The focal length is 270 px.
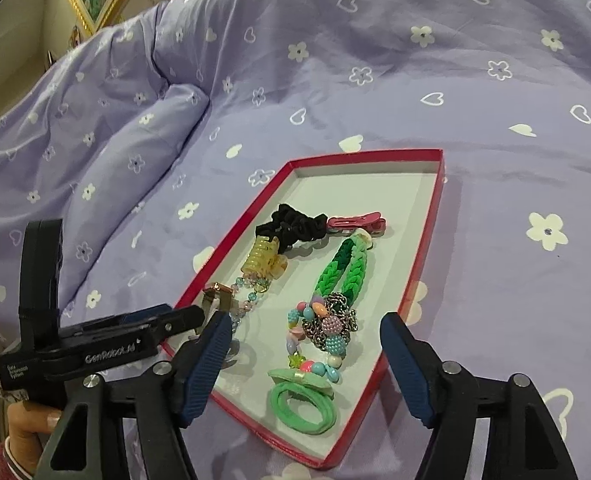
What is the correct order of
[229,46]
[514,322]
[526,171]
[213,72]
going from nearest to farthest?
[514,322]
[526,171]
[229,46]
[213,72]

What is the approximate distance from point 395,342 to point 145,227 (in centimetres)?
50.1

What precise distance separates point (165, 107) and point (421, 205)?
2.227 feet

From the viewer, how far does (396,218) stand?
0.764 feet

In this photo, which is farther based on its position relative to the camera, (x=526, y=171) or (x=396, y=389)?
(x=526, y=171)

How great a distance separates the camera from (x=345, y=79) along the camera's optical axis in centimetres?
40.1

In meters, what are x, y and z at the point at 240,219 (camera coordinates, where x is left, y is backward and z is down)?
(0.065, -0.308, -0.025)

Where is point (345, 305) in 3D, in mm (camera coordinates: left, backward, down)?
(-35, -182, 47)

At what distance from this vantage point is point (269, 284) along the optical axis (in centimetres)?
25.0

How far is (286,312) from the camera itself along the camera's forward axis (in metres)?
0.22

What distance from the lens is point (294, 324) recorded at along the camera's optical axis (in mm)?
193

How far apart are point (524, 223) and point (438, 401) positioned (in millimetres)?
190

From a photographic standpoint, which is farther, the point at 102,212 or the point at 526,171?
the point at 102,212

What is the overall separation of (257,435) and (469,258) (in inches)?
7.78

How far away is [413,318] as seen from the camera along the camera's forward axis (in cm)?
16.2

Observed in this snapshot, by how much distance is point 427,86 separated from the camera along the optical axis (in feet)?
1.05

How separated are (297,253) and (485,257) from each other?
0.570ft

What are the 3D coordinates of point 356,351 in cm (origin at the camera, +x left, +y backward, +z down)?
(-4.1, -16.5, 7.6)

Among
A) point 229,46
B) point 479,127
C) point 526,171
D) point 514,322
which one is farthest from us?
point 229,46

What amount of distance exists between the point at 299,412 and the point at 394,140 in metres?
0.32

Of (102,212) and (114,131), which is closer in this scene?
(102,212)

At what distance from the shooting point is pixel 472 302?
5.85 inches

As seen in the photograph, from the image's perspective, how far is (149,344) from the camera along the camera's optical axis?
0.13 meters
